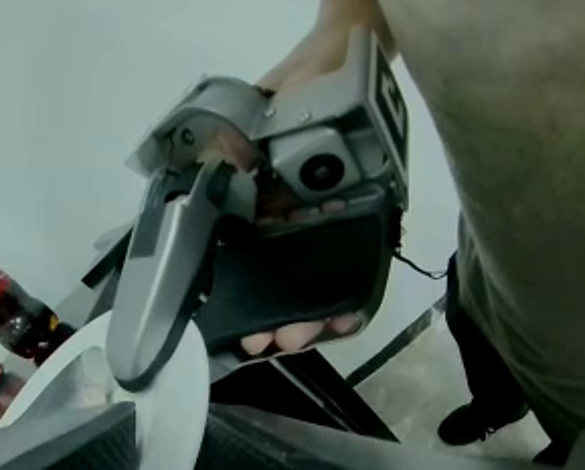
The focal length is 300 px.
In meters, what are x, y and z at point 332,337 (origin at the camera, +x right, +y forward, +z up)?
(0.019, 0.137, -0.044)

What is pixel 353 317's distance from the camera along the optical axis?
134 mm

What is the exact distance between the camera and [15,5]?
37.8 cm

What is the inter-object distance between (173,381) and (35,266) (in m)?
0.71

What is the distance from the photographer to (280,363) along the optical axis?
44.9 centimetres

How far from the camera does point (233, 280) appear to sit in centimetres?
14.3

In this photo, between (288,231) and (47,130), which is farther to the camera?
(47,130)

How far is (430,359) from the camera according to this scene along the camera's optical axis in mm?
1101

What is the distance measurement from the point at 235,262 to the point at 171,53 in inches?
23.77

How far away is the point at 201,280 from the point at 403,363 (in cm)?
120.4

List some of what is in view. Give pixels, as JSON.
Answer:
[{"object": "plate", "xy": [156, 436]}]

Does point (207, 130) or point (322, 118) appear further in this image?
point (207, 130)

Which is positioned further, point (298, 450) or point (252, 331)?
point (252, 331)

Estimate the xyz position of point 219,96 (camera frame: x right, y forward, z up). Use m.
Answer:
(-0.030, 0.134, 0.064)

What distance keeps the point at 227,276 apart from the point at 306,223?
4.6 centimetres

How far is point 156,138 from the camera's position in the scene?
0.15 m

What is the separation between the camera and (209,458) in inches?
3.42

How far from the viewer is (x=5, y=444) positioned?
3.9 centimetres
